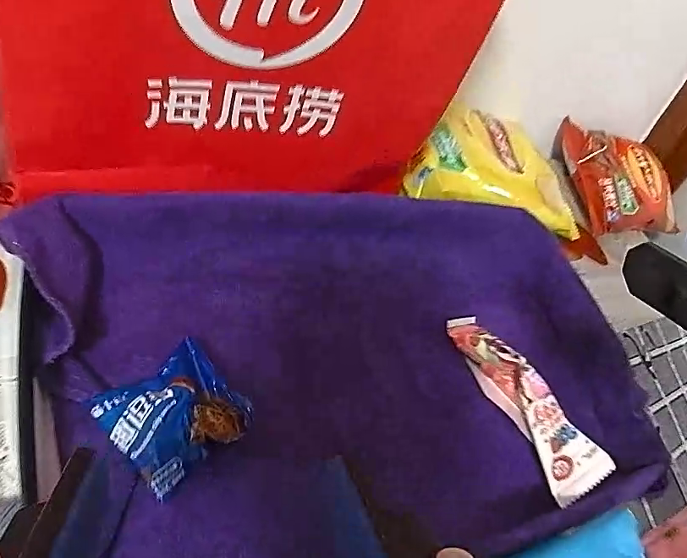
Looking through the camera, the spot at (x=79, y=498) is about 8cm away.
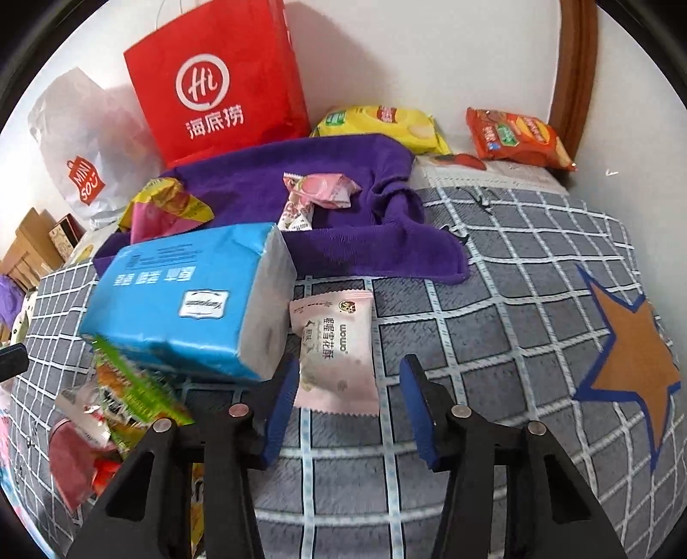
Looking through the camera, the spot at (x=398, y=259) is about 17cm away.
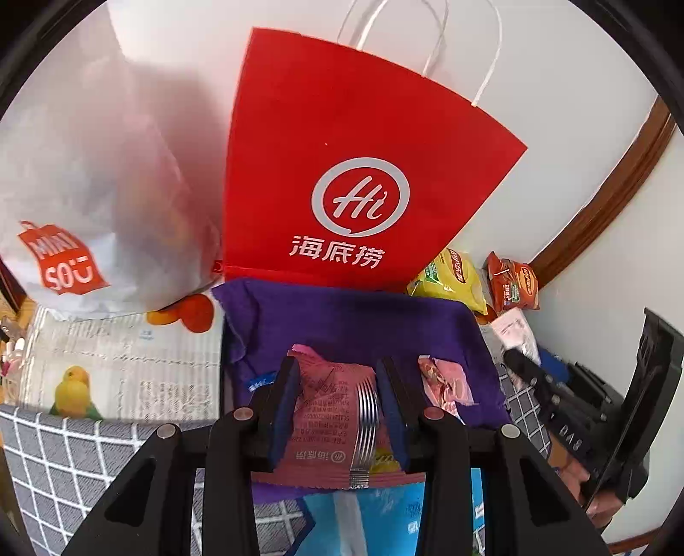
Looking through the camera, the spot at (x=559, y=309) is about 49cm away.
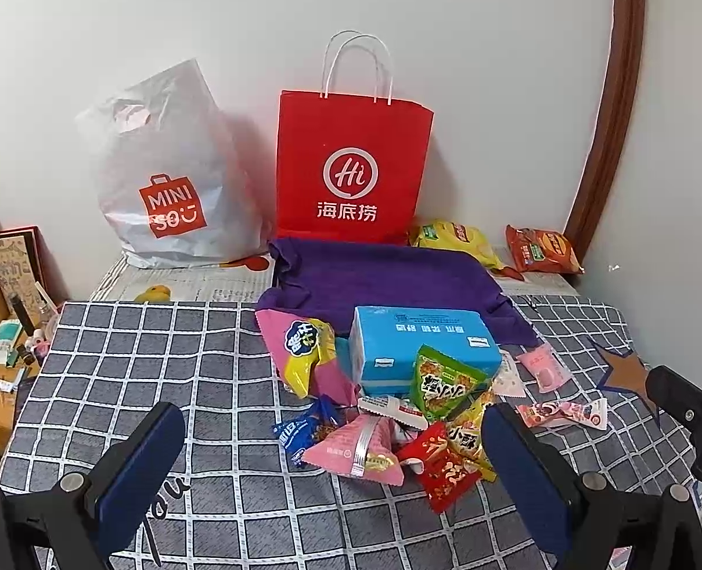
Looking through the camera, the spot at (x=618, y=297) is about 63cm away.
